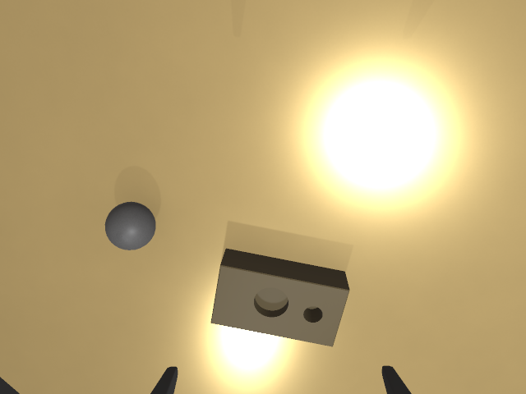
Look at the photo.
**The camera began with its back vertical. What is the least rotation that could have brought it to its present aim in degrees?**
70°.

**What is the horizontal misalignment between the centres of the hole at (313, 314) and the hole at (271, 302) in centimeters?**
2.6 cm.

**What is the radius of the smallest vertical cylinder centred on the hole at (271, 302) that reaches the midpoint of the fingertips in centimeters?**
3.4 cm.

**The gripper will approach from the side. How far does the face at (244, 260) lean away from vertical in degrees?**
0°.

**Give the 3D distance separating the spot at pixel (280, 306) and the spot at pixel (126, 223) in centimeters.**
10.3 cm.

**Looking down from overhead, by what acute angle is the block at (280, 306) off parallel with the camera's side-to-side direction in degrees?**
10°.

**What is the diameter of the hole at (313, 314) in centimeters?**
1.1 cm.

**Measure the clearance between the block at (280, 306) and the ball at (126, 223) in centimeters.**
4.3 cm.

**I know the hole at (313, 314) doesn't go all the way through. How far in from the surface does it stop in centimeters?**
1.4 cm.

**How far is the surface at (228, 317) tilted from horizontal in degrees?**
0°.

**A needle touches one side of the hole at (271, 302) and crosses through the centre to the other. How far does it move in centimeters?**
2.1 cm.

